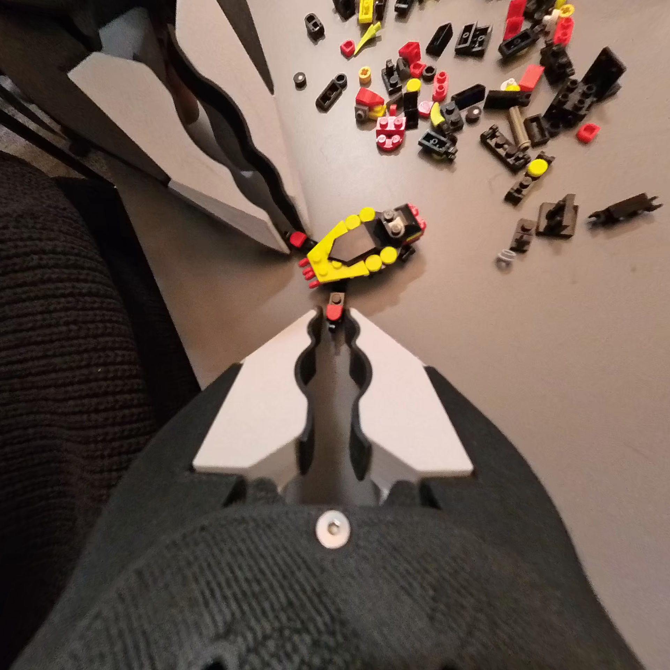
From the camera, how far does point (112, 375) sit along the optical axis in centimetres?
12.8

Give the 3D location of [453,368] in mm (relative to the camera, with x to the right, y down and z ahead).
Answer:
(61, 17, 144)

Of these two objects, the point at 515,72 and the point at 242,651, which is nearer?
the point at 242,651

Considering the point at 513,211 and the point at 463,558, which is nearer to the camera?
the point at 463,558

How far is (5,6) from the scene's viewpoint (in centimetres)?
8.7

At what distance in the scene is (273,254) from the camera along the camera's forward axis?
6.69 inches

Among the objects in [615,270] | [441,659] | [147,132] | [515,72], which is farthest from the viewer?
[515,72]

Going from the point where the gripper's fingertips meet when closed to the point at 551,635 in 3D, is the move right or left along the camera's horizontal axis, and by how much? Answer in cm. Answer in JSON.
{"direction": "right", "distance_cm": 3.0}

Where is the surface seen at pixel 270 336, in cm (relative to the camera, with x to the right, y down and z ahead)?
(-3.8, 0.1, 16.4)

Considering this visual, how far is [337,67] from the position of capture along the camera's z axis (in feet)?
0.583

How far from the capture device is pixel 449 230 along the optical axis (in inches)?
6.02

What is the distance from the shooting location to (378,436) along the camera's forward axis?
7.1 cm

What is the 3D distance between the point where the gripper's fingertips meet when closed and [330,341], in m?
0.019

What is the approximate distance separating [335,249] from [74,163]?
1023 mm

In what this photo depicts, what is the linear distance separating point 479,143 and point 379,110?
60mm

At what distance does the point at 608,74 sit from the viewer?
0.137 metres

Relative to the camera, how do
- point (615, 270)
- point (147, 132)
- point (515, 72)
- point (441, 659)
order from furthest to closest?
point (515, 72) > point (615, 270) > point (147, 132) > point (441, 659)

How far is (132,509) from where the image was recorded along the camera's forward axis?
56 mm

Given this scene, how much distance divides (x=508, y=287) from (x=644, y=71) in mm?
131

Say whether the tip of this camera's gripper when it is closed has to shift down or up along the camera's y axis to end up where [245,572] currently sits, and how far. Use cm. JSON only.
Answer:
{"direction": "down", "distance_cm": 5.2}

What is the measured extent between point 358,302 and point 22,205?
0.536 feet

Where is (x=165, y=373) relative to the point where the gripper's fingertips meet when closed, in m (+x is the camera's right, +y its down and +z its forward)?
(-0.101, 0.038, 0.014)

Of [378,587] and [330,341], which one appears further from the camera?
[330,341]

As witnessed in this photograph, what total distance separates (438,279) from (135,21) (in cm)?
16.9

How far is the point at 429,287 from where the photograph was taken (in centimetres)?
15.1

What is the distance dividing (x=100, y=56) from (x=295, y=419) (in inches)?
5.64

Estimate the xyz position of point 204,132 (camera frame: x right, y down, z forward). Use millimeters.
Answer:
(-87, -136, 189)
